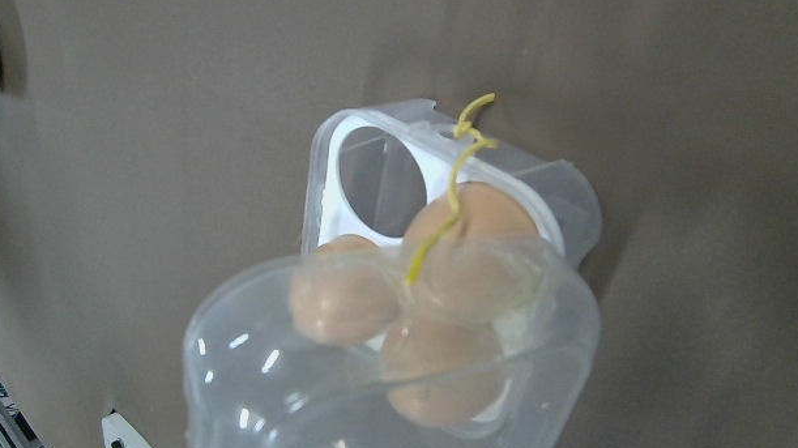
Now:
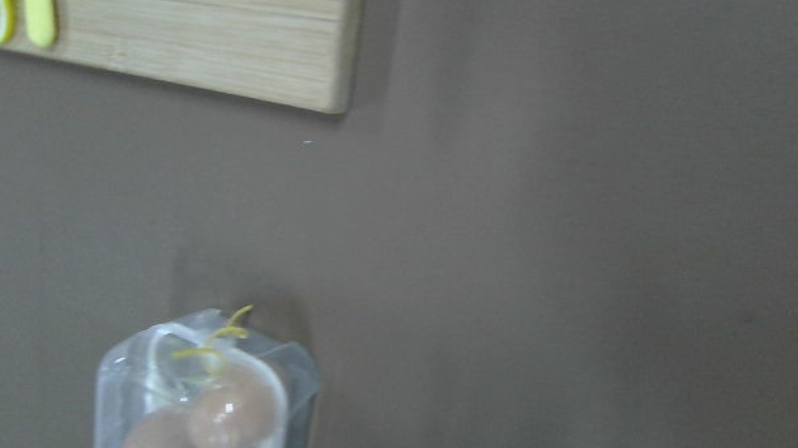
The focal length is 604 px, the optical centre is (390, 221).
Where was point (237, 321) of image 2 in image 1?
[469, 118]
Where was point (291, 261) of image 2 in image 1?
[588, 12]
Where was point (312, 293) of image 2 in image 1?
[622, 72]
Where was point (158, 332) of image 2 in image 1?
[347, 125]
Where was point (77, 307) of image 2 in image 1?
[231, 94]
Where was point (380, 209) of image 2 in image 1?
out of view
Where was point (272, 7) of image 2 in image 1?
out of view
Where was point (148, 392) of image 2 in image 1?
[326, 214]
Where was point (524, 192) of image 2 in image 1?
out of view
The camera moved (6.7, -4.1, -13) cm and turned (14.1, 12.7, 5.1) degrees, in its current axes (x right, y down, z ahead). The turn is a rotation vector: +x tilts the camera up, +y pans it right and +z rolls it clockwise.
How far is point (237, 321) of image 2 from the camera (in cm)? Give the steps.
In image 1: (469, 118)
Lens distortion: small
With the camera's turn undone = (469, 118) rotated by (-14.1, -12.7, -5.1) degrees = (331, 268)
Shift in x = 331 − 237 = 94 px
Pixels from centre = 331 − 390 = -59 px
Depth = (focal length × move right − pixels from centre × move ahead) ÷ shift = (604 × 6.7 − (-59) × (-13)) ÷ 94 = (4046.8 − 767) ÷ 94 = 3279.8 ÷ 94 = 34.9 cm
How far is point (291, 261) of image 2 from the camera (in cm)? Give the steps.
In image 1: (588, 12)
Lens distortion: small
With the camera's turn undone = (588, 12) rotated by (-14.1, -12.7, -5.1) degrees = (430, 164)
Shift in x = 430 − 291 = 139 px
Pixels from centre = 430 − 390 = 40 px
Depth = (focal length × move right − pixels from centre × move ahead) ÷ shift = (604 × 6.7 − 40 × (-13)) ÷ 139 = (4046.8 − (-520)) ÷ 139 = 4566.8 ÷ 139 = 32.9 cm
